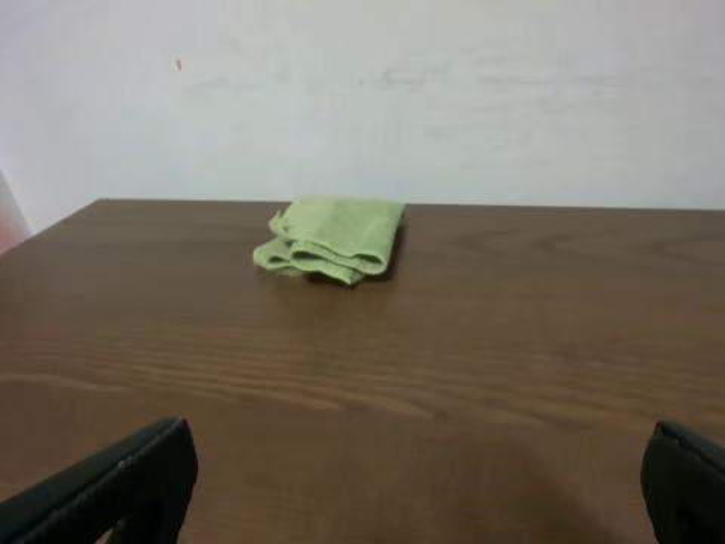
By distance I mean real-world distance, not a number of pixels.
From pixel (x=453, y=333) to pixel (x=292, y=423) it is 14 centimetres.
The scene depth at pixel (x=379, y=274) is 49 centimetres.
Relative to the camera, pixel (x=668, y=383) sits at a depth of 32 centimetres.
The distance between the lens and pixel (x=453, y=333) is 39 centimetres.
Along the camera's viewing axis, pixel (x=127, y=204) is 72 centimetres out.
